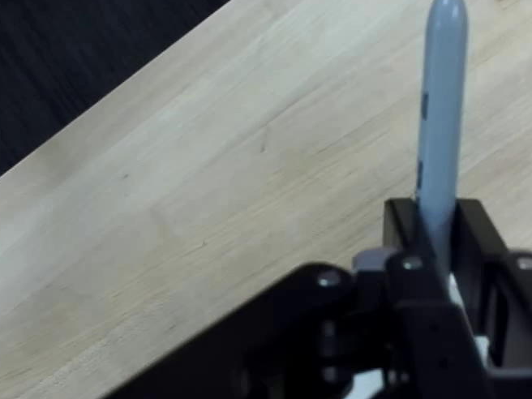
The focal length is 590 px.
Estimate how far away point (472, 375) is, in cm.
8.6
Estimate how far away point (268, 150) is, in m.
0.327
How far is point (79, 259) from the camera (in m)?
0.340
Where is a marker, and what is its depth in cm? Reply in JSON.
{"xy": [443, 106], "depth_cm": 15.5}
